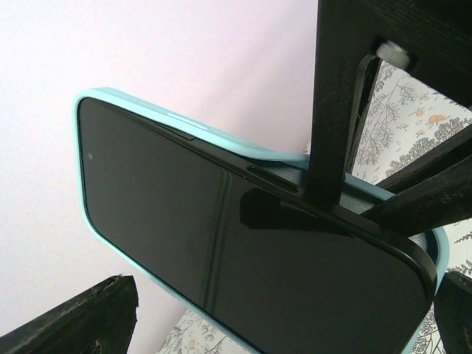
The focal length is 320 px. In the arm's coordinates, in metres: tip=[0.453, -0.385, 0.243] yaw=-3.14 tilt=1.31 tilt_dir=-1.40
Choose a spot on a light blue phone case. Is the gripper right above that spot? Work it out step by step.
Light blue phone case: at (240, 147)
Where the gripper would land: (328, 326)
Offset right in the picture ~ 0.001 m
Offset up in the picture ~ 0.040 m
Picture right, in the arm's axes = (cos(yaw), sin(yaw)) = (cos(-3.14), sin(-3.14)) = (-1.000, -0.002)
Picture up, in the arm's axes = (-sin(yaw), cos(yaw)) = (0.002, -1.000)
Move = offset right * picture right + offset up * picture up = 0.001 * (-1.000, -0.002) + 0.040 * (0.002, -1.000) = (-0.001, -0.040) m
Target = tip + move = (0.453, -0.385) + (-0.001, -0.040) = (0.452, -0.425) m
Length of the move = sqrt((-0.001)**2 + (-0.040)**2) = 0.040 m
Lined up (within 0.02 m)? 0.040 >= 0.02, so no
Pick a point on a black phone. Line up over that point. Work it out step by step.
Black phone: at (309, 282)
Where the gripper would land: (328, 326)
Offset right in the picture ~ 0.002 m
Offset up in the picture ~ 0.010 m
Picture right, in the arm's axes = (cos(yaw), sin(yaw)) = (cos(-3.14), sin(-3.14)) = (-1.000, -0.002)
Picture up, in the arm's axes = (-sin(yaw), cos(yaw)) = (0.002, -1.000)
Move = offset right * picture right + offset up * picture up = 0.002 * (-1.000, -0.002) + 0.010 * (0.002, -1.000) = (-0.002, -0.010) m
Target = tip + move = (0.453, -0.385) + (-0.002, -0.010) = (0.451, -0.395) m
Length of the move = sqrt((-0.002)**2 + (-0.010)**2) = 0.010 m
Lined up already (within 0.02 m)? 0.010 < 0.02, so yes
